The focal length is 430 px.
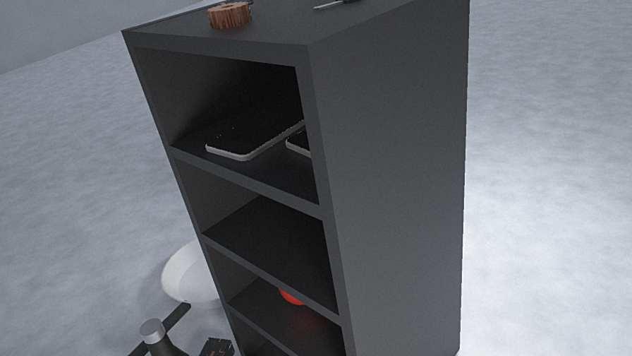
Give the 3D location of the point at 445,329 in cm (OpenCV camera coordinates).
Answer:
(20.2, 23.6, 67.3)

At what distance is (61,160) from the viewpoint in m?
1.75

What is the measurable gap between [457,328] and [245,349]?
1.213 feet

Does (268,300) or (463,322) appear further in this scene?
(463,322)

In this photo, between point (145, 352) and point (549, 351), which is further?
point (145, 352)

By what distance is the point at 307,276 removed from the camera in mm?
524

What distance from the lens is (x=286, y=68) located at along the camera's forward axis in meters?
0.68

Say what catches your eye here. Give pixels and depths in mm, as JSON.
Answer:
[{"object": "gear", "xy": [229, 15], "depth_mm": 404}, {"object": "phone", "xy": [259, 131], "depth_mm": 534}]

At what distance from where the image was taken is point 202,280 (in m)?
1.00

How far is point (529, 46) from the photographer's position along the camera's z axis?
2.08 metres

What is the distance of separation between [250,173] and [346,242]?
0.433 ft

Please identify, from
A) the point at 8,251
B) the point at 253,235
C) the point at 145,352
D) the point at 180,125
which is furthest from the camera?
the point at 8,251

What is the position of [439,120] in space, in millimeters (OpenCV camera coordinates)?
(137, -64, 481)

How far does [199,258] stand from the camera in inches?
42.10

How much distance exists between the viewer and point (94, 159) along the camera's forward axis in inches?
67.38

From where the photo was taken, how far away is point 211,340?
80.9 centimetres

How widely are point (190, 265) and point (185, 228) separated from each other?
0.18m

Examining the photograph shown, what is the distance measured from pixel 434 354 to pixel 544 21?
7.742 feet
